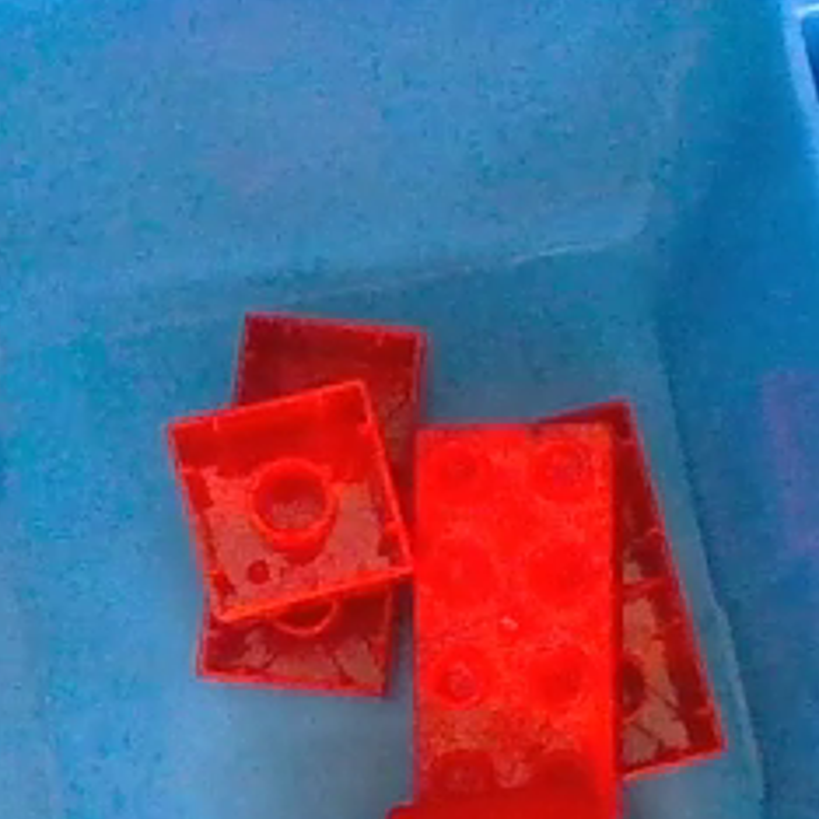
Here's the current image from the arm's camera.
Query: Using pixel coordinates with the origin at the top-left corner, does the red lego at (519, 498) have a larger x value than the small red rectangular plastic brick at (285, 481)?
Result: Yes
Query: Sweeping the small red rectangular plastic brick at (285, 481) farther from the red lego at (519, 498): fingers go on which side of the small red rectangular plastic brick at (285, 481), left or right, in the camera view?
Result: Right
